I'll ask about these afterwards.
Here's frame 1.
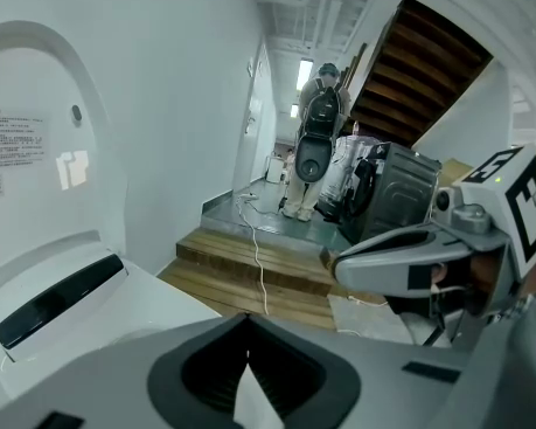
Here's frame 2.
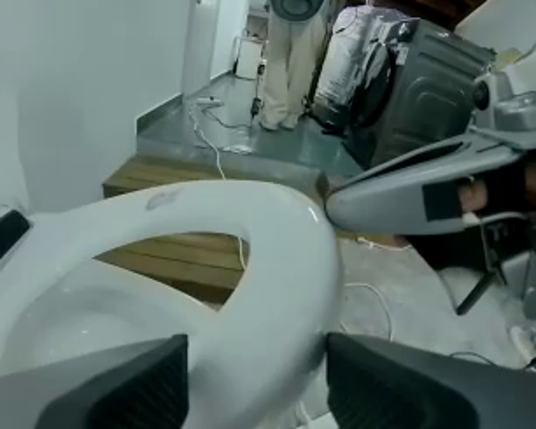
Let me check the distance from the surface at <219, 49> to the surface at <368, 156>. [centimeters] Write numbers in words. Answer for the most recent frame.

Two hundred ninety-two centimetres

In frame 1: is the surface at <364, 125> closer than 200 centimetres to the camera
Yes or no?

No

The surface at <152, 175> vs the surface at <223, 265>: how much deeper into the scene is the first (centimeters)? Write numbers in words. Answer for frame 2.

Twenty-one centimetres

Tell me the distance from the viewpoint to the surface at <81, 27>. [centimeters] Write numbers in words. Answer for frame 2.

Fifty-nine centimetres

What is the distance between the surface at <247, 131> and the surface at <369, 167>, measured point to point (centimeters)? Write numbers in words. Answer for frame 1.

One hundred fifty-three centimetres

